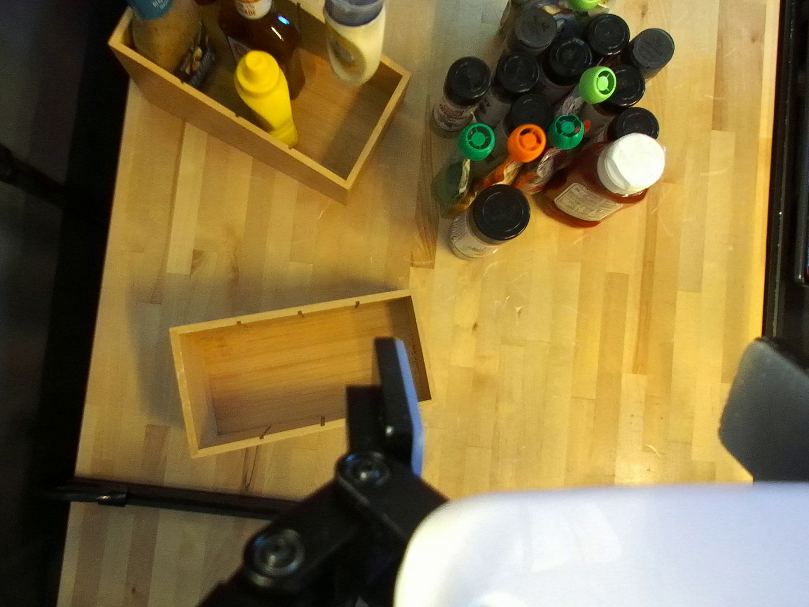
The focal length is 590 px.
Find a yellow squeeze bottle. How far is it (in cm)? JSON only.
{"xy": [266, 100], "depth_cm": 56.6}
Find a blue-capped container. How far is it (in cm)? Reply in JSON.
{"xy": [166, 32], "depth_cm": 55.9}
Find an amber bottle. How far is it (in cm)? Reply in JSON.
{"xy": [271, 42], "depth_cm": 57.5}
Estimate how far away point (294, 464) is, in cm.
67.0
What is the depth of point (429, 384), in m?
0.62
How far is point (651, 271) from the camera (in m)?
0.68
